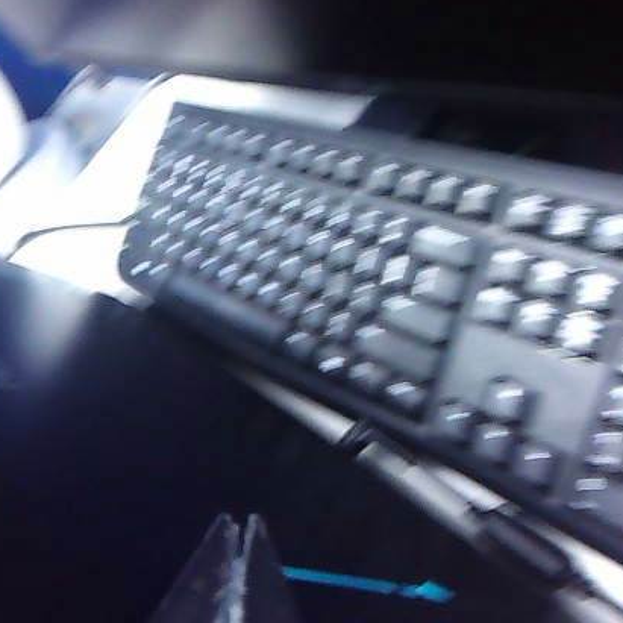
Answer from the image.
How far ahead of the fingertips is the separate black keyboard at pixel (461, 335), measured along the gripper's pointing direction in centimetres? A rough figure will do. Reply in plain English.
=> In the gripper's forward direction, the gap from the tips to the separate black keyboard at pixel (461, 335) measures 17 cm.
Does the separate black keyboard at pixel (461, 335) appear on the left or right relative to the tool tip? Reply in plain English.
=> Aligning the TCP with the separate black keyboard at pixel (461, 335) requires a shift to the right.
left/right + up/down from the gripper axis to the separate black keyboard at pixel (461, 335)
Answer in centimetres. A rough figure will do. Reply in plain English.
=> In the gripper's frame, pointing the fingers straight at the separate black keyboard at pixel (461, 335) calls for a shift of 7 cm to the right and 10 cm down.
